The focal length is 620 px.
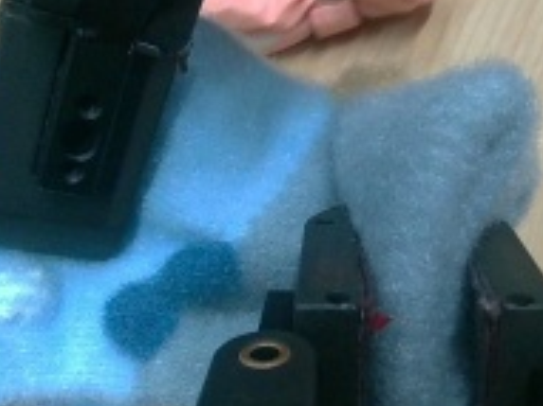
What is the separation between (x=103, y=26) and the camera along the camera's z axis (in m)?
0.11

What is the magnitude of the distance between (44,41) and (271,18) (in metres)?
0.21

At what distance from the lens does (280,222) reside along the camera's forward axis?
0.354 ft

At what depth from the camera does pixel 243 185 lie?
0.374ft

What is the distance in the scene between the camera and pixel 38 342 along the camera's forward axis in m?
0.12

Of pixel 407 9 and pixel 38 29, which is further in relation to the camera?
pixel 407 9

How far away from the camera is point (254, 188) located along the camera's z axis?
0.375ft

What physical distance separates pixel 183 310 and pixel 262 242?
0.72 inches

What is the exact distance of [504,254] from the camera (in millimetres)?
85

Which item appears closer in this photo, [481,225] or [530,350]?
[530,350]

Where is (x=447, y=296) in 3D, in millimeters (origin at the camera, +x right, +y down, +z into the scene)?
(25, 13, 85)

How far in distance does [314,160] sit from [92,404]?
0.06m

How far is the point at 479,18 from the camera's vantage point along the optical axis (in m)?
0.29

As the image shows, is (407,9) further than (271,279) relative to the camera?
Yes

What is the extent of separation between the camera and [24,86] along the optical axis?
0.11m

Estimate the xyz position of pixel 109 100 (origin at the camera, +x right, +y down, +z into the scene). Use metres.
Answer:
(-0.025, -0.016, 0.099)

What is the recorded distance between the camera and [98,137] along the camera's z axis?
10.0 cm

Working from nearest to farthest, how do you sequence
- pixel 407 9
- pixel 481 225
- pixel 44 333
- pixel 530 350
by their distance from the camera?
pixel 530 350 → pixel 481 225 → pixel 44 333 → pixel 407 9

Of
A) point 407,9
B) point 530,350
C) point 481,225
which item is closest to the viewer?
point 530,350

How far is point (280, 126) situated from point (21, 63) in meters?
0.04

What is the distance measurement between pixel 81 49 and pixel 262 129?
3.4 centimetres

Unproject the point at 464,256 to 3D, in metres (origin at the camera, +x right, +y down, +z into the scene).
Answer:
(0.029, 0.008, 0.088)
